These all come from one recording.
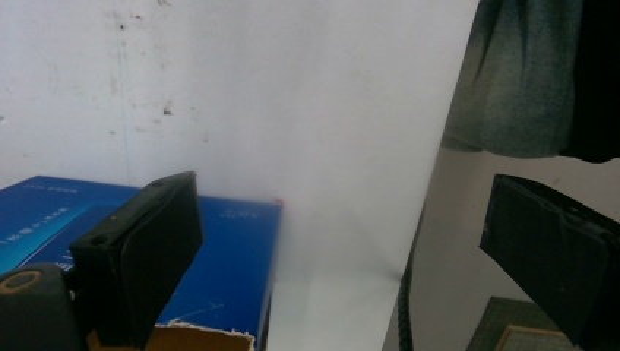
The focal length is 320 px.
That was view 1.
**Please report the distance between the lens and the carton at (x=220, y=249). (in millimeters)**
About 246 mm

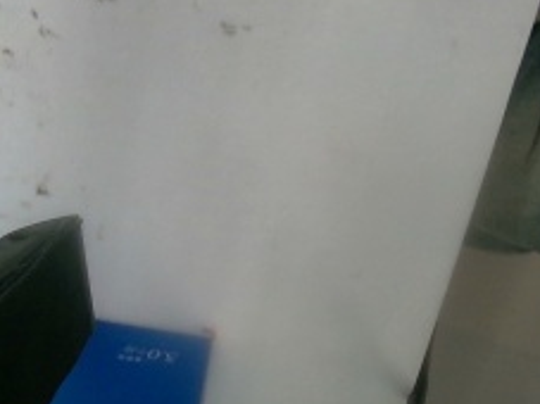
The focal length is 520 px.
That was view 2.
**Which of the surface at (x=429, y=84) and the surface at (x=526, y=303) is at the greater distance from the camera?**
The surface at (x=526, y=303)

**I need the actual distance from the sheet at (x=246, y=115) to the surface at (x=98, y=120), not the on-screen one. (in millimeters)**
About 83 mm

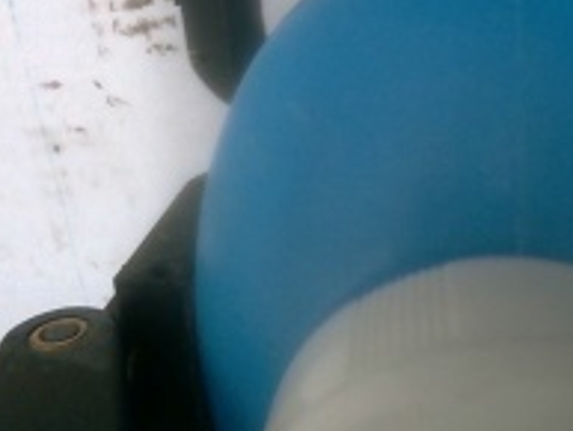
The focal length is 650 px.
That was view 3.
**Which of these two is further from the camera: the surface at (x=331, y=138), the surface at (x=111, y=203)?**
The surface at (x=111, y=203)

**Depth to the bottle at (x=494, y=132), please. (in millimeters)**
About 75 mm

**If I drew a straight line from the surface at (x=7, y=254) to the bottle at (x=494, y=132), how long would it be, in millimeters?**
About 339 mm

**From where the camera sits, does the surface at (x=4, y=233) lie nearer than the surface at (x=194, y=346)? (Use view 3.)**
Nope

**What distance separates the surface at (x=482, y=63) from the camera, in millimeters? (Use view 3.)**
About 76 mm

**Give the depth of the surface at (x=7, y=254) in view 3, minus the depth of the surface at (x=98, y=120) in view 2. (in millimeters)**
74 mm

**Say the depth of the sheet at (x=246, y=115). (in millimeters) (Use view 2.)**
About 291 mm

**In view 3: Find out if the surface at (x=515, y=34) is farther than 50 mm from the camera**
Yep

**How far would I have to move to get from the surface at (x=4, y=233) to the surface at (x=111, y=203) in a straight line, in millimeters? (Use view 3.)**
About 65 mm

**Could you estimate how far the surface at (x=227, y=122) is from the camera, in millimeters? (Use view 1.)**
About 295 mm

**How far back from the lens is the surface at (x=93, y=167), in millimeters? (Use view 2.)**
About 300 mm

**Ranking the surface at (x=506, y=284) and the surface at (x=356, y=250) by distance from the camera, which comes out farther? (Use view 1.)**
The surface at (x=506, y=284)

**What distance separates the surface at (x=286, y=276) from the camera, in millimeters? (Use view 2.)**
About 321 mm

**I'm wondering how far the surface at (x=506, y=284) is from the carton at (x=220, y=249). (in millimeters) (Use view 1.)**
About 1253 mm

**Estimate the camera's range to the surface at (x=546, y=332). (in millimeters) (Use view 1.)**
About 1230 mm

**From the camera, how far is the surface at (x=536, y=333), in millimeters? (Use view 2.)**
About 1074 mm

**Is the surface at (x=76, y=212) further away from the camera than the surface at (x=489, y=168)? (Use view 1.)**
Nope

